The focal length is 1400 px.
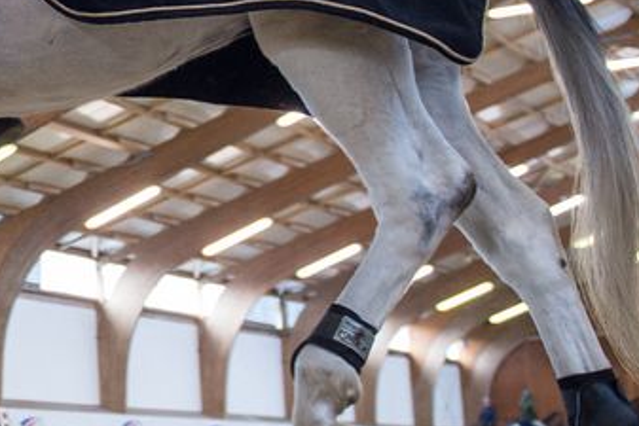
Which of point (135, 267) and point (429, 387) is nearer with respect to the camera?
point (135, 267)

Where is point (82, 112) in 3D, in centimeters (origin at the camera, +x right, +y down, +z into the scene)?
(-394, -167, 2329)

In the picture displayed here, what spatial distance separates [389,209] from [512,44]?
910 inches

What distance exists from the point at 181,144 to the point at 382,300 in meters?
20.7

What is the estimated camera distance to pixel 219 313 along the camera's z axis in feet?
102

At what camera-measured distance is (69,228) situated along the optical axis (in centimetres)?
2478

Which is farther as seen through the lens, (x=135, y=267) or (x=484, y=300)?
(x=484, y=300)

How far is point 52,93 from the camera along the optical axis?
383 centimetres

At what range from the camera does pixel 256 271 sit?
31.6 metres

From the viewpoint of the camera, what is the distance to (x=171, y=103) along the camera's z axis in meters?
22.6

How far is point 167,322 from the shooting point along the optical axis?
30.2 metres

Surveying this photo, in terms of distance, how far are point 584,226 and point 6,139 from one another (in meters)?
1.80

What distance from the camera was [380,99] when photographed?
140 inches

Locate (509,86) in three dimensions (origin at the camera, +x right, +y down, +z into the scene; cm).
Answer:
(358, -239, 2624)

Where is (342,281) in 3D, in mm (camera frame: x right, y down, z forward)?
(578, 1728, 35467)

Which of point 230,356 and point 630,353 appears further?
point 230,356

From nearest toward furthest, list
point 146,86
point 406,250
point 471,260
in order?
point 406,250 → point 146,86 → point 471,260

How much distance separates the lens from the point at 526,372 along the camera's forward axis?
146 ft

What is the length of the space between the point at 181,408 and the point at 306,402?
26886 millimetres

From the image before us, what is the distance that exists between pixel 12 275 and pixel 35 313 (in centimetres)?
177

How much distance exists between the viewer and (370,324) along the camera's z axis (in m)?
3.36

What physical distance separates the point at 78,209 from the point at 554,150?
13557 millimetres

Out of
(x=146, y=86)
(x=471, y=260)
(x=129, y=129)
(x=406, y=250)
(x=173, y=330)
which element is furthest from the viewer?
(x=471, y=260)
